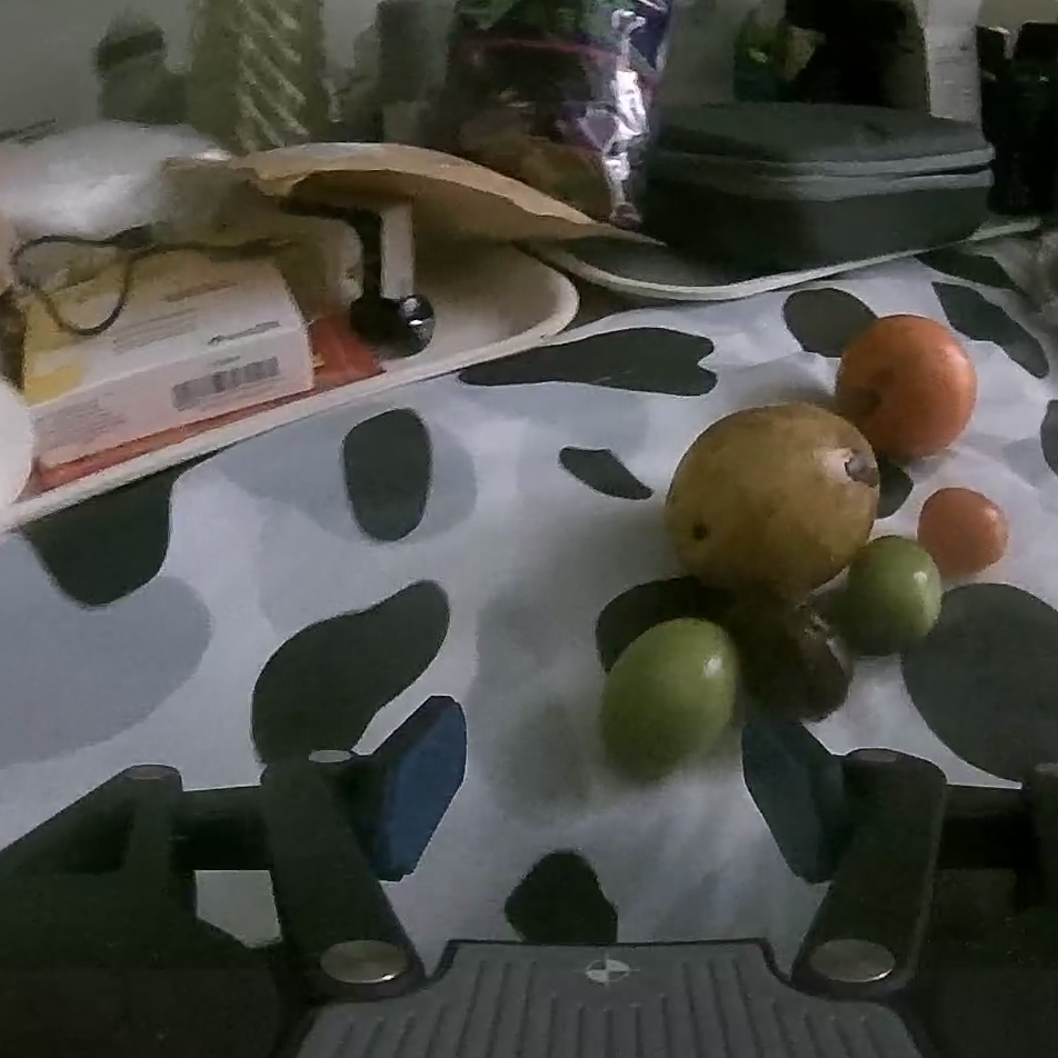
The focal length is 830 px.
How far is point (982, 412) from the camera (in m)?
0.307
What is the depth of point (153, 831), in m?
0.077
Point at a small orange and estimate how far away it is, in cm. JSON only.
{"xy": [904, 386], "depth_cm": 26.3}
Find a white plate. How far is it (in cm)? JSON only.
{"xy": [651, 290], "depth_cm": 35.7}
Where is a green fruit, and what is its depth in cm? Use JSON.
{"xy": [669, 687], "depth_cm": 17.3}
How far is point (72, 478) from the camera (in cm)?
23.9
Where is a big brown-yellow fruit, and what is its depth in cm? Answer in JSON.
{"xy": [775, 491], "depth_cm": 19.6}
